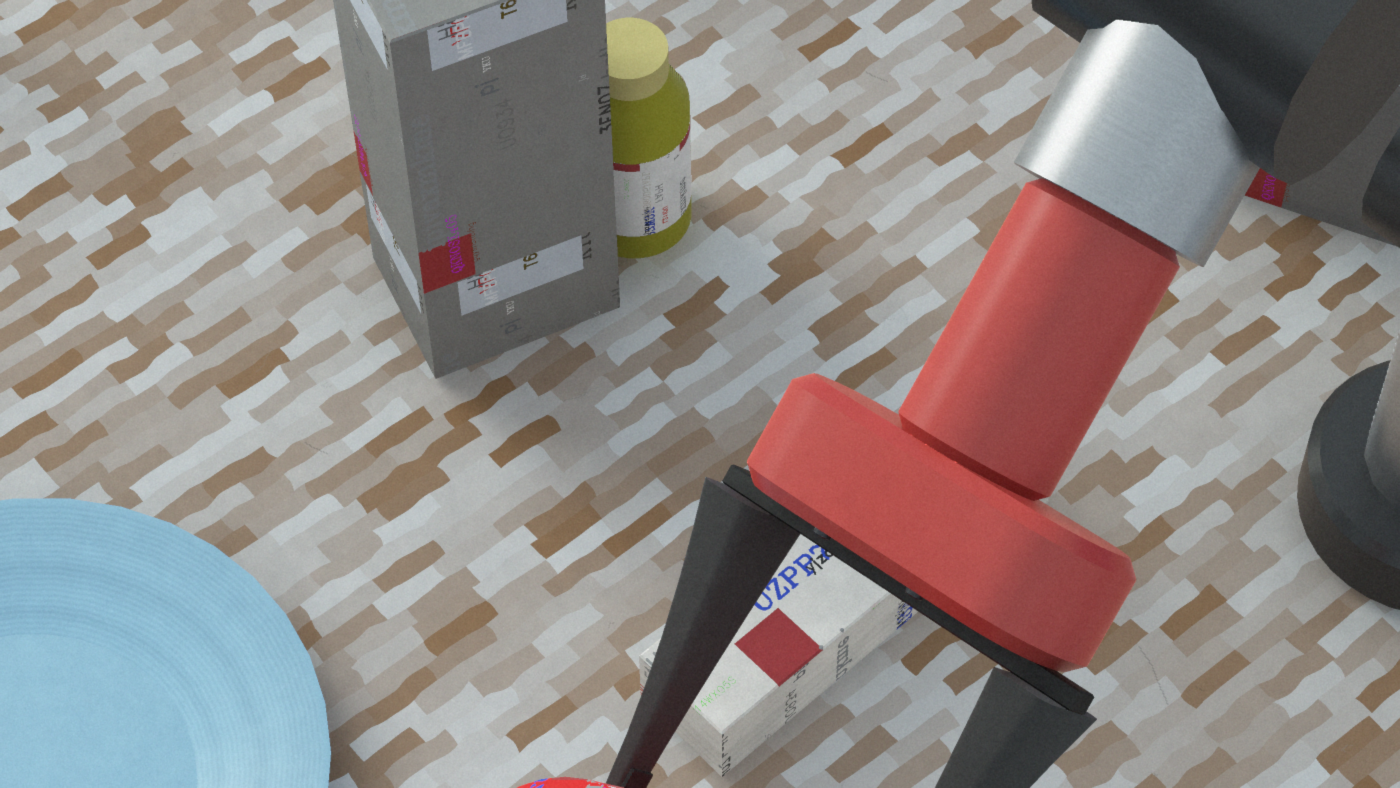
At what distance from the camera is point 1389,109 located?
1.245 metres

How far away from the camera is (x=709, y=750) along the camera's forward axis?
117.3 cm

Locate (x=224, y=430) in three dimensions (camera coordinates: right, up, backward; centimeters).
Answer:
(-18.4, -1.4, -126.5)

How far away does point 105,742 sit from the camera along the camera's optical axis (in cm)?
118.6

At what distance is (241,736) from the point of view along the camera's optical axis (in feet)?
3.872

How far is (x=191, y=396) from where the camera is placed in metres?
1.274

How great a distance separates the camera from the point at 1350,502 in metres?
1.202

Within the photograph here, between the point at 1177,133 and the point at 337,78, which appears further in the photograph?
the point at 337,78

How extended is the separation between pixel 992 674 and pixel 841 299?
0.481m

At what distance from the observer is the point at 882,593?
1183 millimetres

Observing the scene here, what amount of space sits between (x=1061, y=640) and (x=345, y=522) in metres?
0.473

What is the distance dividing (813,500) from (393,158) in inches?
14.55

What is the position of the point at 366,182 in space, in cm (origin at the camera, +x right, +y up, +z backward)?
(-12.8, 8.1, -125.6)

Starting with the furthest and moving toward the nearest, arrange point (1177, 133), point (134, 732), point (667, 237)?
point (667, 237), point (134, 732), point (1177, 133)

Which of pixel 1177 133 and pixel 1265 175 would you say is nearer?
pixel 1177 133

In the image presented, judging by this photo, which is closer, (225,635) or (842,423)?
(842,423)

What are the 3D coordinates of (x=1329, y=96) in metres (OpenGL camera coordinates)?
(0.160, 0.076, -0.831)

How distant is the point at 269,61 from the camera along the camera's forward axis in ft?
4.481

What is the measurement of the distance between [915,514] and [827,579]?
0.348 m

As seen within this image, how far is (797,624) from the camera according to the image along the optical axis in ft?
3.858

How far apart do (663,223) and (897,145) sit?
11.1 cm

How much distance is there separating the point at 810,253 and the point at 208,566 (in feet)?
0.901

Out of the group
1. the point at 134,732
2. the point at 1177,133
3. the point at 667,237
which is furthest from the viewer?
the point at 667,237
